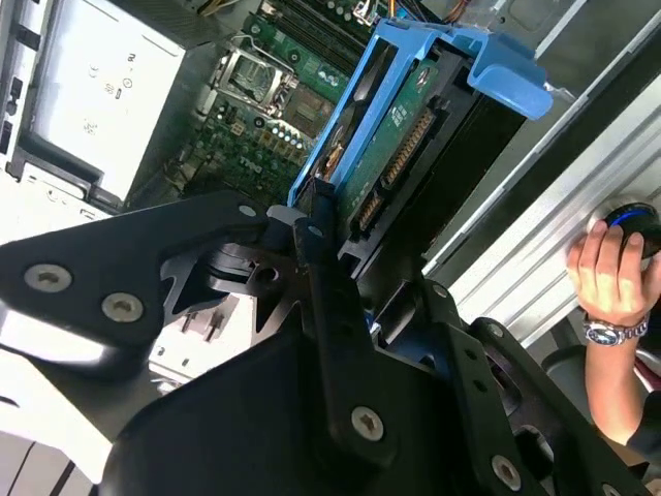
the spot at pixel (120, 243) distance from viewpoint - 8.0 cm
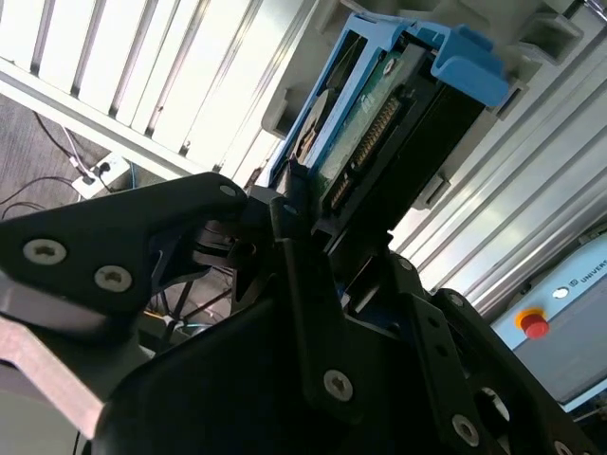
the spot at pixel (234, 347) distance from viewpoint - 7.1 cm
